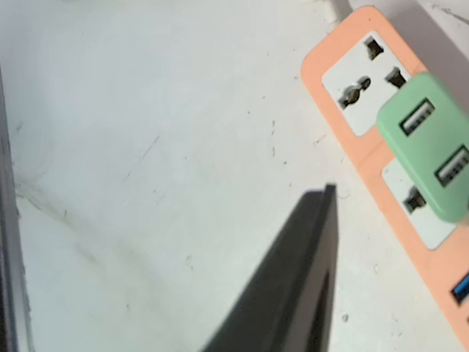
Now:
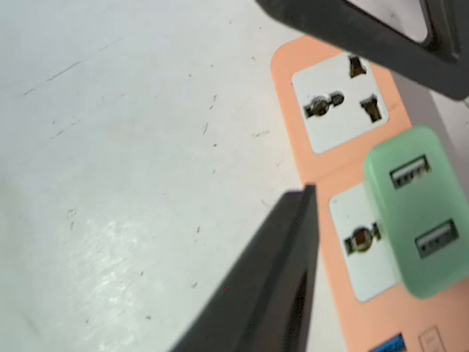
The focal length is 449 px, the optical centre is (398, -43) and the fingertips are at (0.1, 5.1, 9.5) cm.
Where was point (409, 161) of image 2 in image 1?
[413, 108]
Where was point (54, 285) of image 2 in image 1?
[193, 321]
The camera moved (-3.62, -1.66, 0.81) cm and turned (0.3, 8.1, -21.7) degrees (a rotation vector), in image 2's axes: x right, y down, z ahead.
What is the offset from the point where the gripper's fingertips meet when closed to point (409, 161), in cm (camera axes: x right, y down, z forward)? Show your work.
In image 1: (413, 108)
Lens distortion: small
Without the rotation = (413, 108) rotated by (-0.3, -8.1, 21.7) degrees = (292, 95)
Disparity in x = 292 - 409 = -117 px
Pixels from centre = 292 - 398 = -106 px
Depth = (focal length · move right - pixels from centre · move ahead) / disparity = (449 · (-3.62) - (-106) · 0.81) / (-117) = (-1625.38 - (-85.86)) / (-117) = -1539.52 / (-117) = 13.2 cm
Right of the camera ≈ 0.3 cm
Down from the camera ≈ 5.6 cm
Offset = (right, down, depth) - fingertips = (0.3, 5.6, 13.2) - (0.1, 5.1, 9.5) = (0.2, 0.5, 3.7) cm
Is that point where the fingertips would close? no
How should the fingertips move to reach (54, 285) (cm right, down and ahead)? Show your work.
In image 1: (193, 321)
Lens distortion: small, but non-square pixels can throw off triangulation
Depth by eye ≈ 18.3 cm
Right of the camera ≈ -14.1 cm
Down from the camera ≈ 12.5 cm
Offset = (right, down, depth) - fingertips = (-14.1, 12.5, 18.3) - (0.1, 5.1, 9.5) = (-14.2, 7.4, 8.8) cm
Is that point where the fingertips would close? no
